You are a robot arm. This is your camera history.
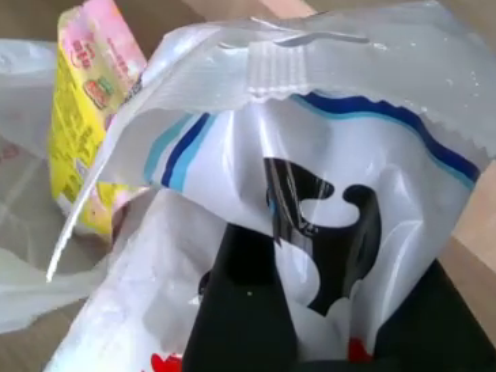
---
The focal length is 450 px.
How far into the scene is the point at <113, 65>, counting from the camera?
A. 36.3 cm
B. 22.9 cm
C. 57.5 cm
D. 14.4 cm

A

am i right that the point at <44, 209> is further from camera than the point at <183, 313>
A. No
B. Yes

B

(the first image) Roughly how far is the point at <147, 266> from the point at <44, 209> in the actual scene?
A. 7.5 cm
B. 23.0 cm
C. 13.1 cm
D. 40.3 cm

D

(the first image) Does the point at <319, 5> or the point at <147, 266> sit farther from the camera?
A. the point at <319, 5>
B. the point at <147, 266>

A

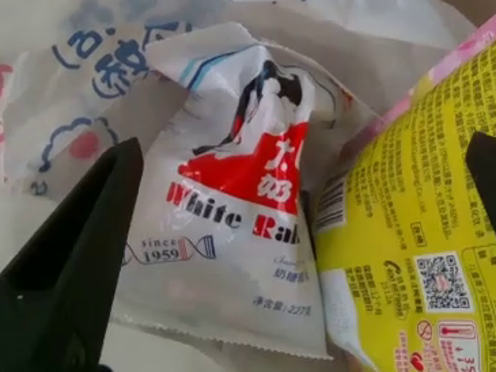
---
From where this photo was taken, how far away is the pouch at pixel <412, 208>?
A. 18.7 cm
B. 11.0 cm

A

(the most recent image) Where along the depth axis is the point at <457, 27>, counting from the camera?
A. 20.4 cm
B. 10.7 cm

A

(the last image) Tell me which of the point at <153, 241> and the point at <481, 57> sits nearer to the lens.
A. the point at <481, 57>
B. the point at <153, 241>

A

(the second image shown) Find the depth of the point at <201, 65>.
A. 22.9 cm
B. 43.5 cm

A

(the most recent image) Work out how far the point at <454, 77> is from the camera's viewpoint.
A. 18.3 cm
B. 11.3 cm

A

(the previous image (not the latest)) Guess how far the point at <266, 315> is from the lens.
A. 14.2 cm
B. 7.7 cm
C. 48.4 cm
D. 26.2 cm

B

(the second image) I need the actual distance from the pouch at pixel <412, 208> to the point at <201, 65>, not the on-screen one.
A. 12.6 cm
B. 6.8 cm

A

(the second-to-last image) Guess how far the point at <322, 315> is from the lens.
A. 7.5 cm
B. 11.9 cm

A

